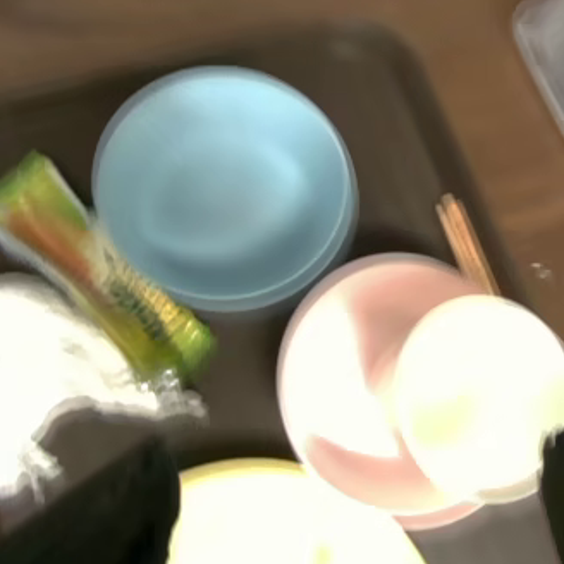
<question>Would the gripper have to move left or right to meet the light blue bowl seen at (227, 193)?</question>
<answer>left</answer>
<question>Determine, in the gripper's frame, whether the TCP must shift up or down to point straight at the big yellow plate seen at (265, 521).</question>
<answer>down</answer>
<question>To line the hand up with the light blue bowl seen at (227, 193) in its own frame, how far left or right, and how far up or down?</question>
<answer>left: 6.8 centimetres, down: 2.8 centimetres</answer>
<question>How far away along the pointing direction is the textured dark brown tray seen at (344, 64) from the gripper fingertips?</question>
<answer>approx. 29.5 centimetres</answer>
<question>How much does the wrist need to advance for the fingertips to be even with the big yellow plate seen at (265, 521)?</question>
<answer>approx. 11.6 centimetres</answer>
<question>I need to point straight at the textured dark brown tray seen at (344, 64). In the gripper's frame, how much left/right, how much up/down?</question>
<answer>left: 0.4 centimetres, up: 3.2 centimetres</answer>
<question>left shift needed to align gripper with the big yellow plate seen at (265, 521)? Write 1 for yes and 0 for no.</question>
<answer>1</answer>
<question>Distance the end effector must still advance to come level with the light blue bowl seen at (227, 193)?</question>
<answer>approx. 22.4 centimetres</answer>
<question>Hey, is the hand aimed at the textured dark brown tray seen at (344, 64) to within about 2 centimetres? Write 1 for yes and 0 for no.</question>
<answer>0</answer>
